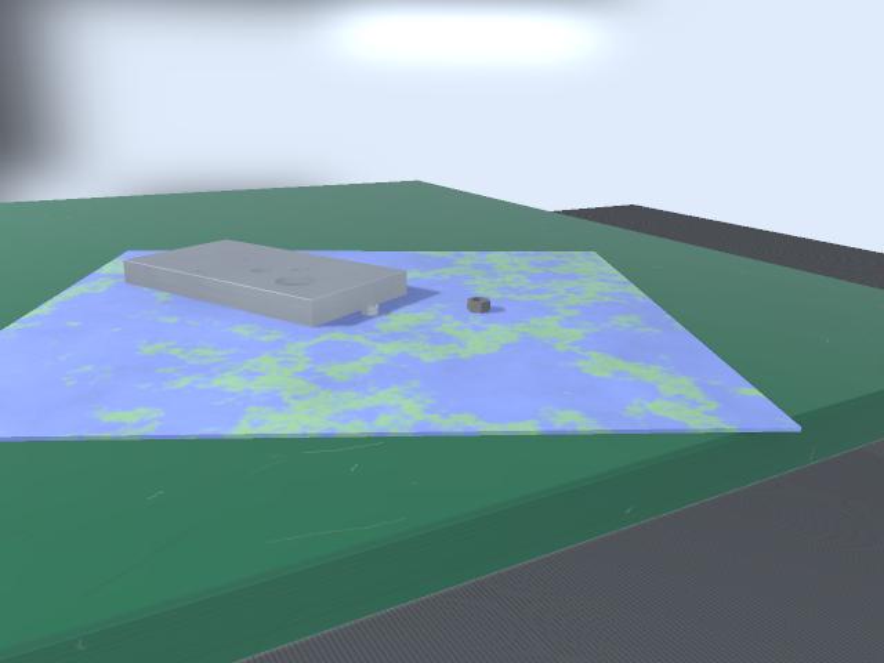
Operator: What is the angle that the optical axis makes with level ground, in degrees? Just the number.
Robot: 18
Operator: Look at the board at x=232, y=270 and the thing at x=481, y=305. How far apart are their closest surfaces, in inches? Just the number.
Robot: 2.0
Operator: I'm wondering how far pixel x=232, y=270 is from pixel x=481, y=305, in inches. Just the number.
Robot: 6.5
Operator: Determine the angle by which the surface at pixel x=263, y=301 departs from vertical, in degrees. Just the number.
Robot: 0
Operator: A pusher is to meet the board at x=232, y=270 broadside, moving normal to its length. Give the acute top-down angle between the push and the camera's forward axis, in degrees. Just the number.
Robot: 34
